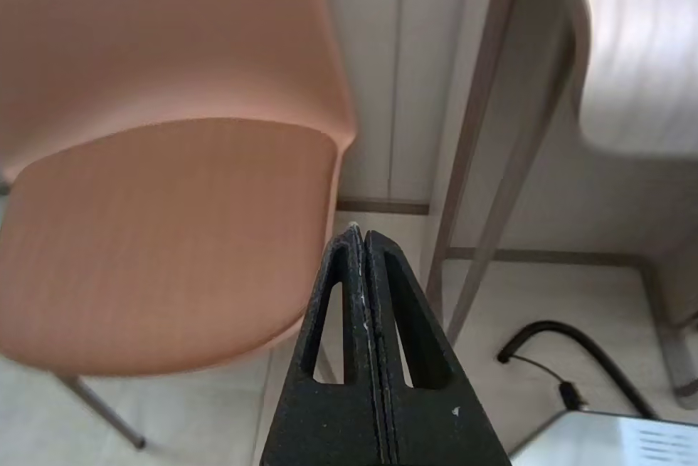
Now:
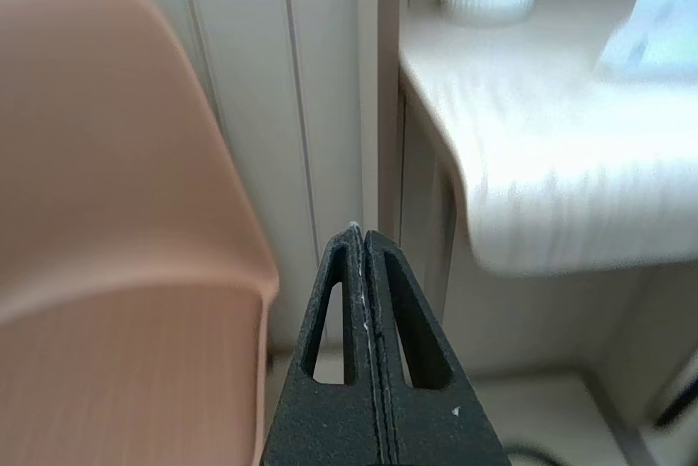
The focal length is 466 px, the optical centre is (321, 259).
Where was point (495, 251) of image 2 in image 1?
[603, 127]
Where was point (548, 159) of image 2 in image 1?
out of view
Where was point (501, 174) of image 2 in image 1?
[637, 38]
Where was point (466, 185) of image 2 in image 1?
[593, 50]
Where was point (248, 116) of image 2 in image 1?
out of view
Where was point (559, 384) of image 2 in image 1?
[614, 275]
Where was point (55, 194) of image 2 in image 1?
[144, 15]
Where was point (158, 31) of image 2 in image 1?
out of view
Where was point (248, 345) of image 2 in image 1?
[320, 191]
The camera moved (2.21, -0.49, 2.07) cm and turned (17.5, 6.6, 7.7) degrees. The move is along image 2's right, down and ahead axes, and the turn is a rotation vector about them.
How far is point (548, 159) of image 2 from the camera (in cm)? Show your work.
Match in image 1: out of view, so can't triangulate
Depth by eye ~ 27.3 cm
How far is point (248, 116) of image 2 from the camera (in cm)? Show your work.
Match in image 1: out of view, so can't triangulate
Depth by eye ~ 64.6 cm
